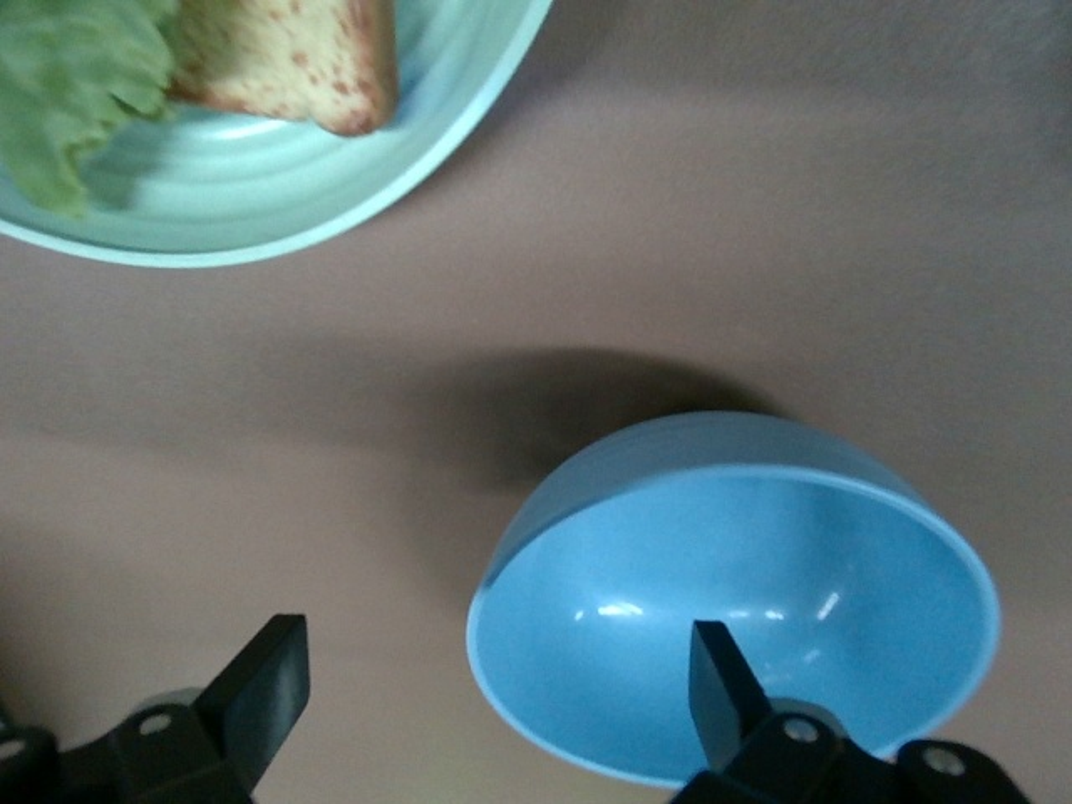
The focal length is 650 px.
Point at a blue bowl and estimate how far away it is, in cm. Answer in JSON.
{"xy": [746, 520], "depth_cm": 20.7}
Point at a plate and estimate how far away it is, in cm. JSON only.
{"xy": [206, 188], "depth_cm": 15.5}
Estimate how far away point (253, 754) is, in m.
0.122
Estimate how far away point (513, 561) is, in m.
0.169
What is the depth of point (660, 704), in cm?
22.0
